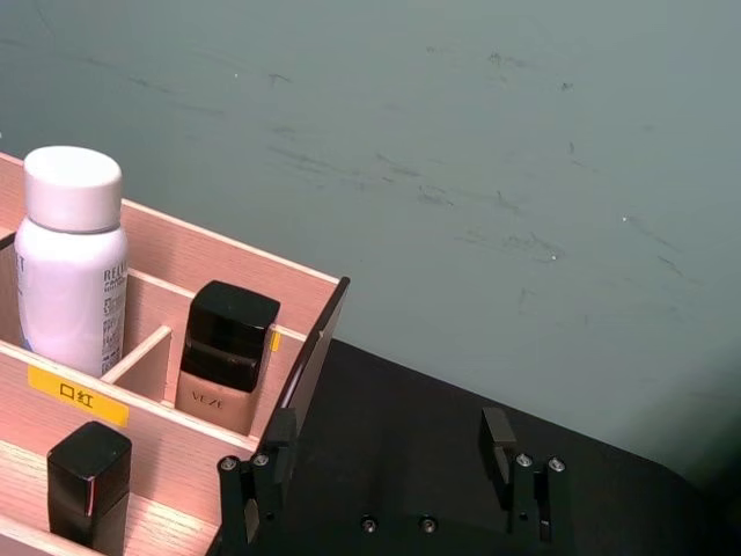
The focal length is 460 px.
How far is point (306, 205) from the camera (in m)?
0.426
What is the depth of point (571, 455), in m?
0.412
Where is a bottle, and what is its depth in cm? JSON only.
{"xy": [71, 238], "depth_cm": 18.9}
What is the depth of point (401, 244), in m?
0.424
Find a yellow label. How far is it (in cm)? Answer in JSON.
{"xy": [88, 400], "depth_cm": 20.2}
